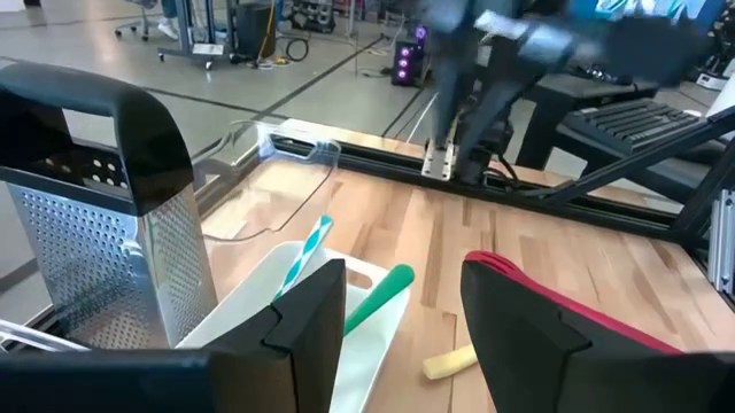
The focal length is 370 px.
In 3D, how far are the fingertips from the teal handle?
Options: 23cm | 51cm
23cm
